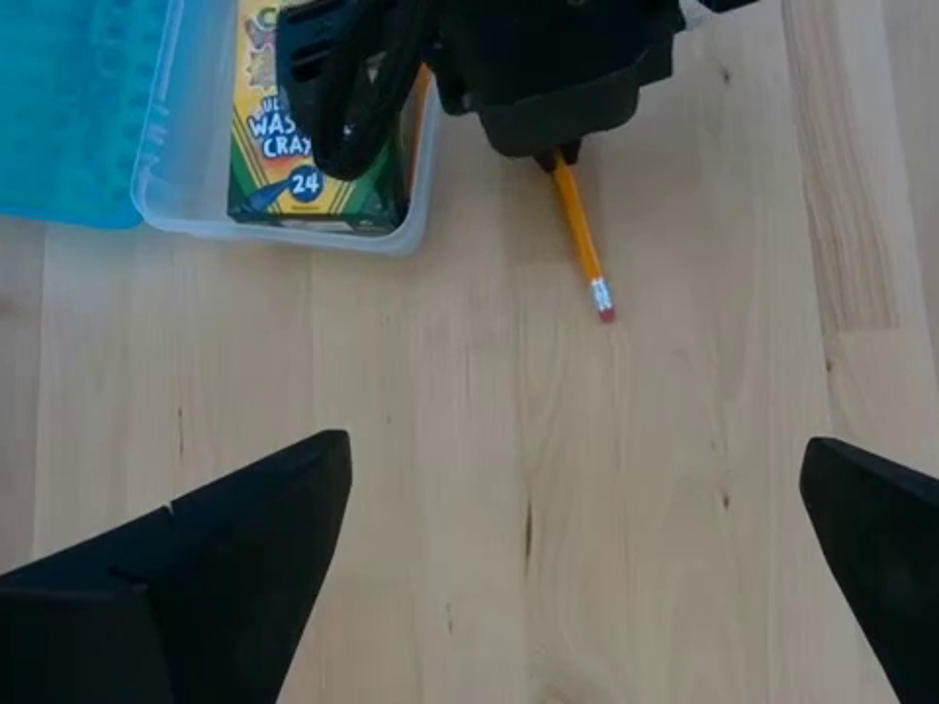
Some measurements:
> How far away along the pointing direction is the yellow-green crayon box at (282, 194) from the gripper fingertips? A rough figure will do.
0.18 m
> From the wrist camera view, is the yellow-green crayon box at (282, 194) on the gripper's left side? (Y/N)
Y
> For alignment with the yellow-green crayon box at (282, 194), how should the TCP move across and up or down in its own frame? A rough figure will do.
0.11 m to the left / 0.03 m up
